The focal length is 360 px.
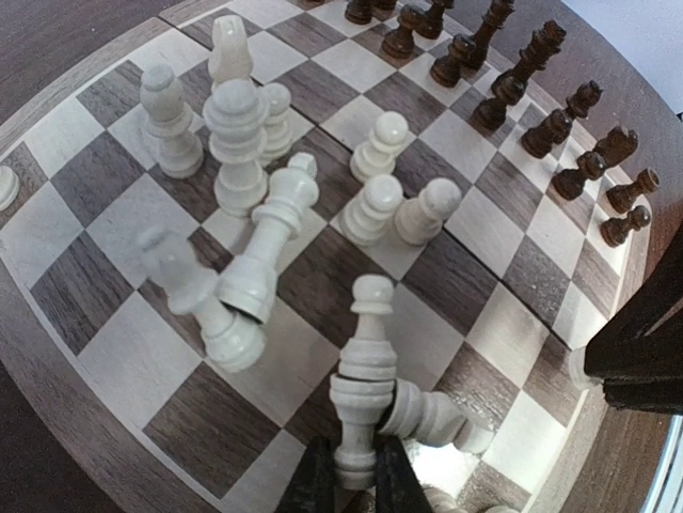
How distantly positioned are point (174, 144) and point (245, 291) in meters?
0.05

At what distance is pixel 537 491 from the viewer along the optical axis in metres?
0.11

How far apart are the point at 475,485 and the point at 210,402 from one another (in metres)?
0.09

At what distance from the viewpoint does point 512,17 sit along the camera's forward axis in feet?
0.88

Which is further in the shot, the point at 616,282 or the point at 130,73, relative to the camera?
the point at 616,282

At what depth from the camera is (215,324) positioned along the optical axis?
8.6 centimetres

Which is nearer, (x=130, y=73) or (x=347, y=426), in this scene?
(x=347, y=426)

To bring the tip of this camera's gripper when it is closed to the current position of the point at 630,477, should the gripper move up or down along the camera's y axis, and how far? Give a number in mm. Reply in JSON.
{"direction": "down", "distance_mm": 72}

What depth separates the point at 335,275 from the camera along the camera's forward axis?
0.12 m

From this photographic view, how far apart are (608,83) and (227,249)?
40.7cm

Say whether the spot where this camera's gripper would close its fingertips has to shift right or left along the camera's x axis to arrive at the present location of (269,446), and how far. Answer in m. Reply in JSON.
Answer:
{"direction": "left", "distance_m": 0.025}

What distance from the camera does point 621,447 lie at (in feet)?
0.49

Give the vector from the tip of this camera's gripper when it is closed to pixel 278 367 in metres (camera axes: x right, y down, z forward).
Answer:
(-0.023, -0.024, 0.009)

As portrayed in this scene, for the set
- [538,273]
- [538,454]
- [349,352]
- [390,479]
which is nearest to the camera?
[390,479]

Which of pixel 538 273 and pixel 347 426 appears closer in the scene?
pixel 347 426

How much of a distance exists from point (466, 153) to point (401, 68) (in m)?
0.05

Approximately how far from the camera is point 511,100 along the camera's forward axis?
0.14 m

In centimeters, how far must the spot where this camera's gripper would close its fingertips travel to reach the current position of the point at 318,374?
2.6

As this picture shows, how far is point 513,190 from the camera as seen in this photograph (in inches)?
5.79

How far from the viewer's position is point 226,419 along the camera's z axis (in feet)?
0.31

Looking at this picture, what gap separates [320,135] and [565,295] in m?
0.12

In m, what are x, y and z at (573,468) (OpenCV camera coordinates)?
(0.091, 0.082, 0.112)

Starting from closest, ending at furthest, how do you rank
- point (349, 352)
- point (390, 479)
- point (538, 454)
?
point (390, 479) < point (349, 352) < point (538, 454)

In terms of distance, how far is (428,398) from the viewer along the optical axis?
0.311ft

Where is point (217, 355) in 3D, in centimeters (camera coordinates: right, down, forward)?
(-3.6, 2.3, 8.9)

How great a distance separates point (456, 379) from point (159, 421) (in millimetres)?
94

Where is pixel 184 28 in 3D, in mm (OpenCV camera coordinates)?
(-81, -115, 135)
